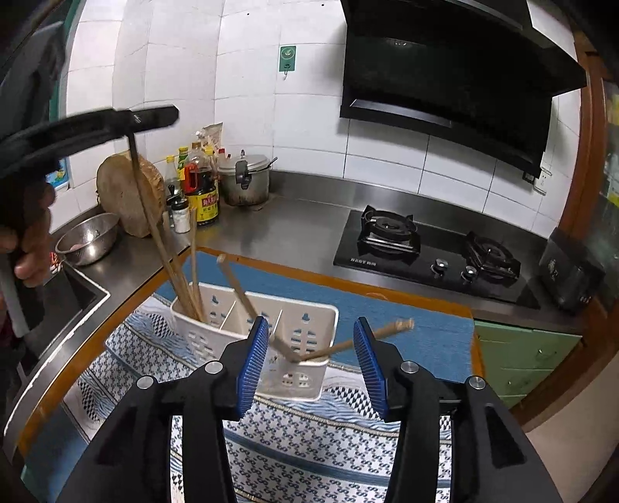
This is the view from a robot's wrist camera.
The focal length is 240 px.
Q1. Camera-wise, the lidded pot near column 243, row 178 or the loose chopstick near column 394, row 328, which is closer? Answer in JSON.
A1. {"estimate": "loose chopstick"}

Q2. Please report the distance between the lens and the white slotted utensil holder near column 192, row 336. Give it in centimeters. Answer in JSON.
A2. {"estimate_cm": 25.9}

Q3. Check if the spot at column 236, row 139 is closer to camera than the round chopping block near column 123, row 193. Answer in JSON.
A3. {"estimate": false}

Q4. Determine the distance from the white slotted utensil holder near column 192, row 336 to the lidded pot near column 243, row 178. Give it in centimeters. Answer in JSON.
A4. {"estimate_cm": 60.5}

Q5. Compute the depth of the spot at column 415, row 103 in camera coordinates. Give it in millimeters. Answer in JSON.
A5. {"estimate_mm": 661}

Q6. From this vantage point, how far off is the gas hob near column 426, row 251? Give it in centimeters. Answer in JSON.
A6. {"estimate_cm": 73.7}

